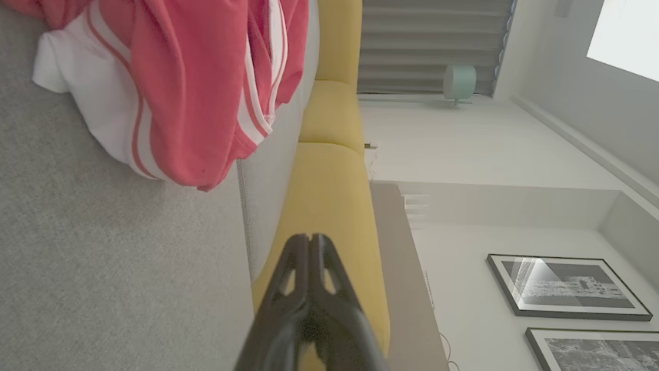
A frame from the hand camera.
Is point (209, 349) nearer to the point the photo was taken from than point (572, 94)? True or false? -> True
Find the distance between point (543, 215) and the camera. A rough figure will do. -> 2.3 metres
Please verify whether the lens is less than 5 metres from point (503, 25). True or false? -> True
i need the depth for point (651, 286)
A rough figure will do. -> 1.9 metres
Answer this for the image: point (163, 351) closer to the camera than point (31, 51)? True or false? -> False
